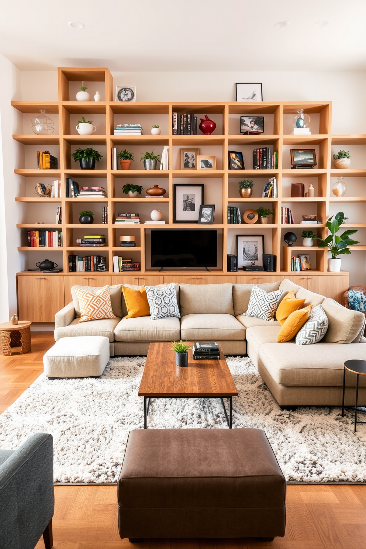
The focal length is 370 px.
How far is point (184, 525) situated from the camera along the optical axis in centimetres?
154

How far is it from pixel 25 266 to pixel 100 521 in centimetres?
412

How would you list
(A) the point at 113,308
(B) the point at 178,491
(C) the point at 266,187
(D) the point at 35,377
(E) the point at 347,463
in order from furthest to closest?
(C) the point at 266,187 → (A) the point at 113,308 → (D) the point at 35,377 → (E) the point at 347,463 → (B) the point at 178,491

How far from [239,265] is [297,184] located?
1381mm

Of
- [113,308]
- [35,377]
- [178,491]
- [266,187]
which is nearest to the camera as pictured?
[178,491]

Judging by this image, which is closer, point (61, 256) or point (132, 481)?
point (132, 481)

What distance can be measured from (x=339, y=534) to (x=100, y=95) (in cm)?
532

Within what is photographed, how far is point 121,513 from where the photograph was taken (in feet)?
5.06

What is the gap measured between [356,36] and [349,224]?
7.03 feet

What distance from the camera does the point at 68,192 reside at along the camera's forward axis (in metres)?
4.97

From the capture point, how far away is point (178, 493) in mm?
1512

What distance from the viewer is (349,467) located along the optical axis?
6.88ft

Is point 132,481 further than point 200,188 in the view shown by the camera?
No

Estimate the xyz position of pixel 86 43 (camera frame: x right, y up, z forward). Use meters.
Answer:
(-1.09, 2.60, 4.18)

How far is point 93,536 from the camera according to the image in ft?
5.46

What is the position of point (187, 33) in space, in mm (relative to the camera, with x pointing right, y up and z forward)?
(49, 2555, 3939)

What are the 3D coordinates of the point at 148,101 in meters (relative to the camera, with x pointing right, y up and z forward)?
(-0.47, 2.38, 5.09)

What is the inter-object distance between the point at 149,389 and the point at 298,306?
1779 millimetres

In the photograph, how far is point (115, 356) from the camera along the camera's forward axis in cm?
392

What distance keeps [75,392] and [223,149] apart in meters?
3.54

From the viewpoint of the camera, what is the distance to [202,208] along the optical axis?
5074 mm

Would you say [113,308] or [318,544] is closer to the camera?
[318,544]

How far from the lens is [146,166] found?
4945 mm
